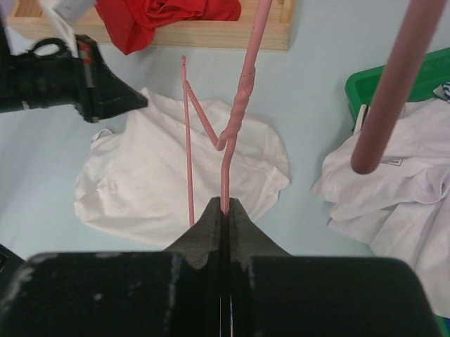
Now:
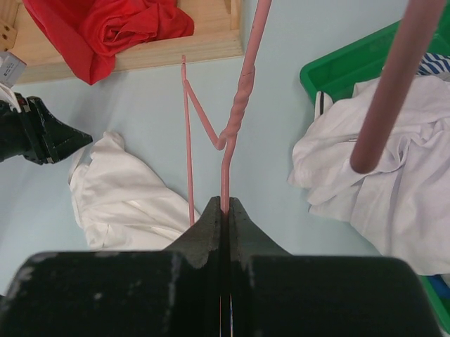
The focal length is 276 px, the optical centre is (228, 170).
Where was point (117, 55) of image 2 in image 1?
[157, 29]
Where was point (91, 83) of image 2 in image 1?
[126, 53]
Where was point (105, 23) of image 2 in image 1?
out of view
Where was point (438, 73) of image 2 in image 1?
out of view
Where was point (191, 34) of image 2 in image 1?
[237, 19]
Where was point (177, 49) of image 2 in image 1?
[221, 33]
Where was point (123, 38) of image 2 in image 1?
[167, 12]
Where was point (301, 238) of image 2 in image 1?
[314, 250]
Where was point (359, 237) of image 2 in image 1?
hidden
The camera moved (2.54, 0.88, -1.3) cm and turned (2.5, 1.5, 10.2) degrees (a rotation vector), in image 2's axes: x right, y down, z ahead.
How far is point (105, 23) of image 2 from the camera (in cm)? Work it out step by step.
Same point in image 1: out of view, so can't triangulate
Depth by eye ≈ 45.1 cm
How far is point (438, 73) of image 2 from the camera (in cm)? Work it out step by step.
Same point in image 1: out of view, so can't triangulate
Depth by eye ≈ 37.8 cm
